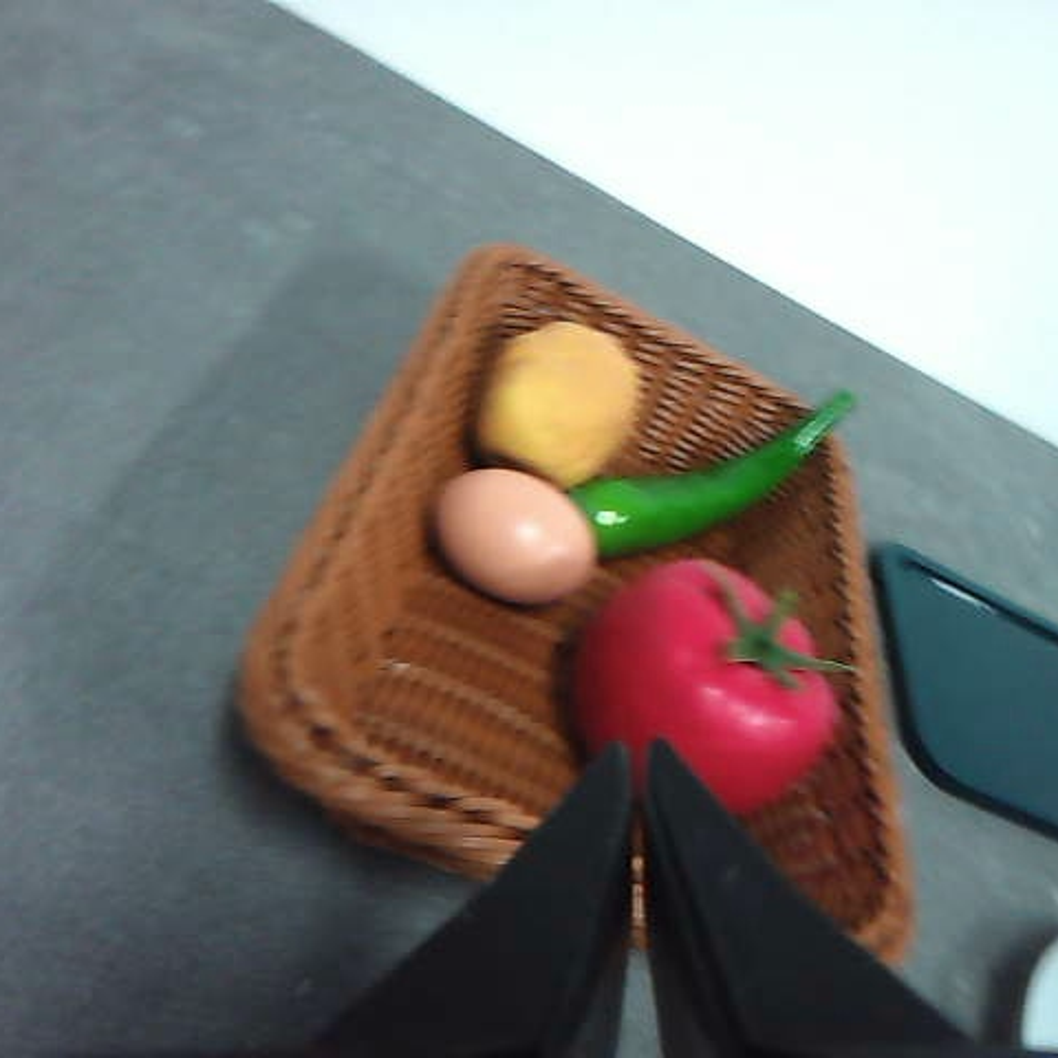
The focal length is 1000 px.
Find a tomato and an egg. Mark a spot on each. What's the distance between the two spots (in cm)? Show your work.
Tomato: at (706, 686), depth ≈ 28.8 cm
Egg: at (514, 536), depth ≈ 33.8 cm
Difference in the image plane ≈ 7.5 cm
Depth difference = 33.8 - 28.8 = 5.0 cm
Distance = √(difference in the image plane² + depth difference²) = √(7.5² + 5.0²) = 9.0 cm
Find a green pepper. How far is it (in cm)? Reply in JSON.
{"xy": [693, 490], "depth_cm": 42.0}
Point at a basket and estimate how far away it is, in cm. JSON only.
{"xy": [358, 660], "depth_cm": 30.1}
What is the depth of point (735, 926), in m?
0.081
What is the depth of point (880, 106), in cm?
67.1
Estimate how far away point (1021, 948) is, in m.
0.392
